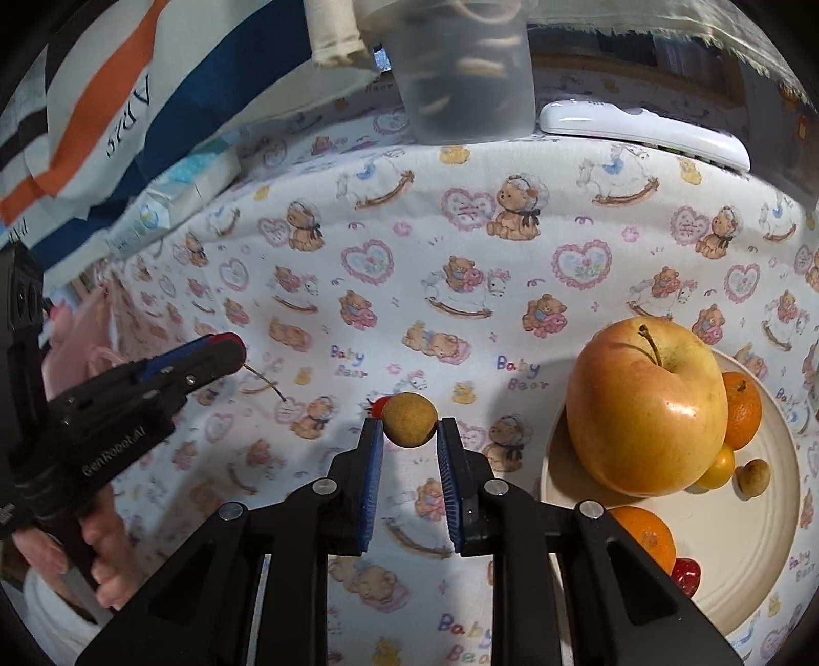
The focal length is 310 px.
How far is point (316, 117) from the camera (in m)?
0.25
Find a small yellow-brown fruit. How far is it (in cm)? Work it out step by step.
Location: (410, 417)
Edge pixels: (409, 392), (409, 447)
Size in pixels = 447 - 392 = 55 px
True size: about 2.2 cm
Distance from the camera = focal length * true size / size in pixels = 310 * 2.2 / 55 = 12.4 cm
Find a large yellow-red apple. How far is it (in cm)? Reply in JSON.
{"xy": [646, 415], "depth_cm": 9.1}
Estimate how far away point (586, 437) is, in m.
0.12
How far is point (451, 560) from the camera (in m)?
0.13
